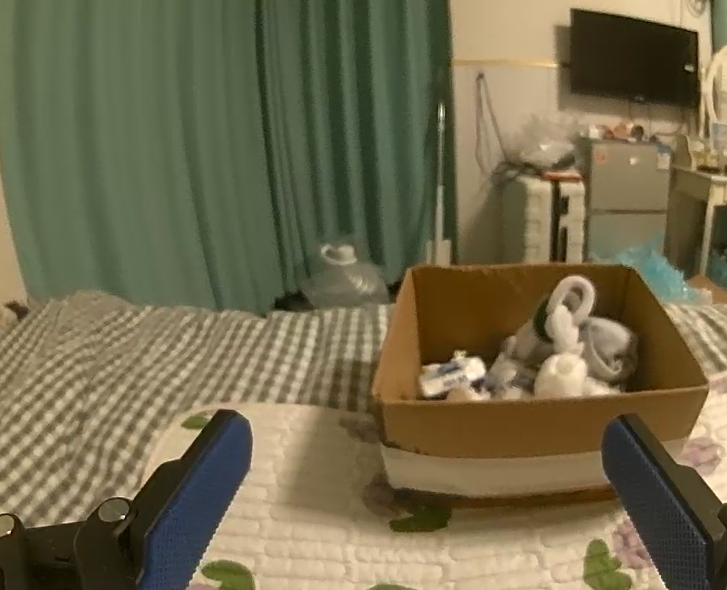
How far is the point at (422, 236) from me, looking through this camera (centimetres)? 211.3 cm or so.
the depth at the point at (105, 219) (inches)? Close to 36.3 in.
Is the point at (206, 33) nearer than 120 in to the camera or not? Yes
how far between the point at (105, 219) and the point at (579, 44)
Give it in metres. Somewhere around 1.925 m.
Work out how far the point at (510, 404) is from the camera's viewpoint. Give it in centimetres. Roughly 20.2 cm from the viewpoint.
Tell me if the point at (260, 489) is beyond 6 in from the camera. Yes
